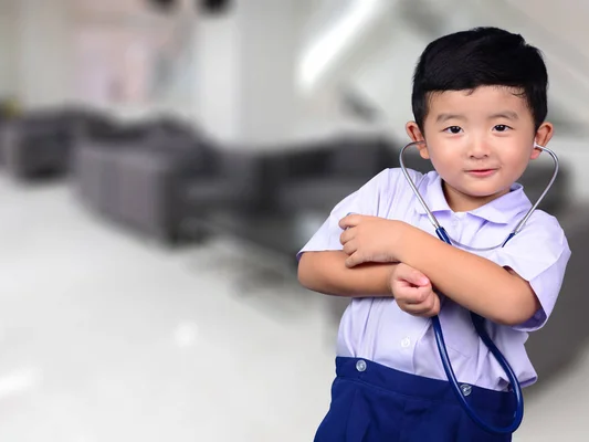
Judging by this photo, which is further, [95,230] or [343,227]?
[95,230]

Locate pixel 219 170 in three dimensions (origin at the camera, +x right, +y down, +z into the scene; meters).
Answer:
(-0.56, -0.38, 4.98)

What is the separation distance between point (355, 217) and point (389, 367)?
0.14 meters

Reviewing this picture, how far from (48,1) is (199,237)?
7505 mm

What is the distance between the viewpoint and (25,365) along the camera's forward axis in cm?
268

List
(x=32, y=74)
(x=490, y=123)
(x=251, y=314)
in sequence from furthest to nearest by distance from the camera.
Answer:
(x=32, y=74)
(x=251, y=314)
(x=490, y=123)

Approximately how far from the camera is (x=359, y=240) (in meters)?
0.56

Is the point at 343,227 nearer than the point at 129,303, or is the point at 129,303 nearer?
the point at 343,227

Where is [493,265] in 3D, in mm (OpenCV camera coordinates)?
(158, 36, 529)

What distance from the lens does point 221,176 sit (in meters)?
4.94

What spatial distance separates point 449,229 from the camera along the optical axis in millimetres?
572

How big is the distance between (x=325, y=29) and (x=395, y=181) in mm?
6357

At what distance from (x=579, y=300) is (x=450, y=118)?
59 centimetres

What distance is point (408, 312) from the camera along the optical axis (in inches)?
21.6

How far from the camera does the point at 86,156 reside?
5571mm

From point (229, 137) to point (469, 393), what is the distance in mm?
5540

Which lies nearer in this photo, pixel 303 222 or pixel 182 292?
pixel 303 222

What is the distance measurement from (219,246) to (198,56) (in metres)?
2.63

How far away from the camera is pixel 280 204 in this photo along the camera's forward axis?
3.78 metres

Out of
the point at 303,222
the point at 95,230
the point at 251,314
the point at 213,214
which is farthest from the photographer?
the point at 95,230

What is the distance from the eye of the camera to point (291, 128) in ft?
20.2

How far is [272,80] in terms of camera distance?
5981 mm

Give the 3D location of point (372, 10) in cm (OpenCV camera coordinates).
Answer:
(69, -186, 589)
